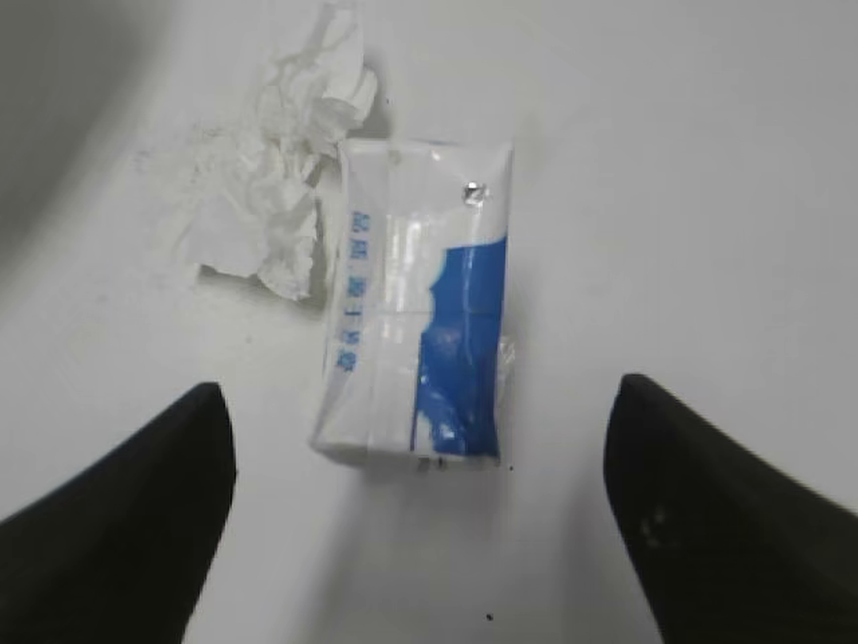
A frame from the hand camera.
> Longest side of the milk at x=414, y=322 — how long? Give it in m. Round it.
0.06
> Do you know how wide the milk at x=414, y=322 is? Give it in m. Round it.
0.03
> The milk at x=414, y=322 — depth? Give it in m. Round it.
0.12
